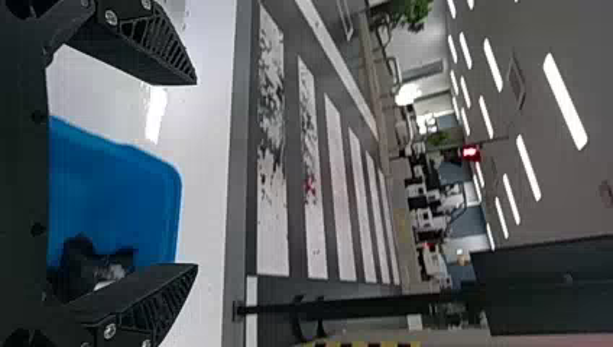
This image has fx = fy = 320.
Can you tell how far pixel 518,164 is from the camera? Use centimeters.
Close to 648.4 cm.

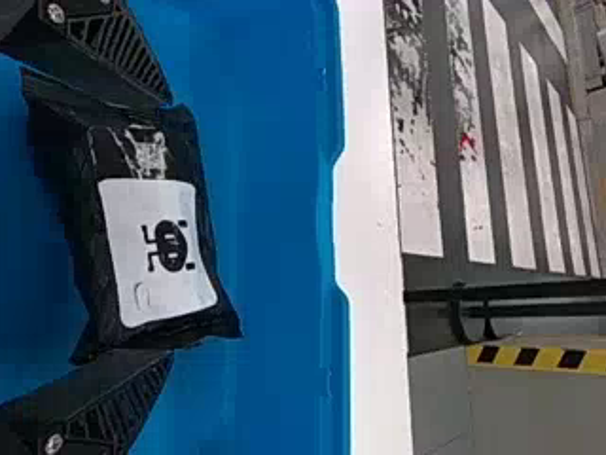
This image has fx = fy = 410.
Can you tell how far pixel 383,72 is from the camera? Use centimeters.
Close to 45.4 cm.

